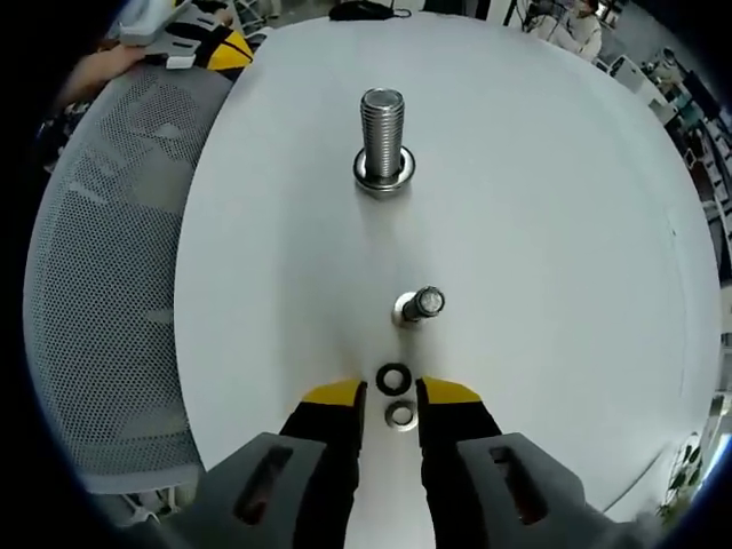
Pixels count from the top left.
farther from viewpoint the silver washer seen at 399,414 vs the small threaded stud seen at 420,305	the silver washer
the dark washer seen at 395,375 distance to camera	12 cm
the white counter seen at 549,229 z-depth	14 cm
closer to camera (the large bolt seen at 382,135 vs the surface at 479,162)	the large bolt seen at 382,135
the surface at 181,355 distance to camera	12 cm
